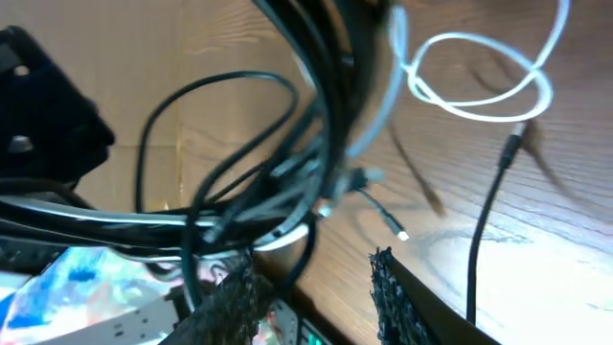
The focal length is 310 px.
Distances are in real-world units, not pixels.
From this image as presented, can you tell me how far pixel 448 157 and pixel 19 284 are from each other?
1.142 ft

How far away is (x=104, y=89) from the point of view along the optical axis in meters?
0.777

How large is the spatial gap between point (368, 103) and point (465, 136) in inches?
4.41

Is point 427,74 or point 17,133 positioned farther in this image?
point 427,74

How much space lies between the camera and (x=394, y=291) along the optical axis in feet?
0.239

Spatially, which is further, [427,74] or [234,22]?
[234,22]

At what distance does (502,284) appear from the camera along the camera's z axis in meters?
0.242

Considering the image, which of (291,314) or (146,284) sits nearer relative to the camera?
(291,314)

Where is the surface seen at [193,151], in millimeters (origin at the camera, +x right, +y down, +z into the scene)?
(-289, -50, 819)

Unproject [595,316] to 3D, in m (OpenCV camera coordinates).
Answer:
(0.188, 0.094, 0.199)

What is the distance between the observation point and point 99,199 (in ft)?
2.752

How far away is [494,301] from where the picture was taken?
9.75 inches

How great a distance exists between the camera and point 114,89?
31.09 inches

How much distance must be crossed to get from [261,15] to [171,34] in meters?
0.457

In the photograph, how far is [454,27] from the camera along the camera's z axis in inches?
10.15

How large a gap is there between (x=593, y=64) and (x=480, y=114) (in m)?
0.071

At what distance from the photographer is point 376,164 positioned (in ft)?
1.100

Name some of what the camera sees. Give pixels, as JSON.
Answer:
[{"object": "white cable", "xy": [479, 101]}]
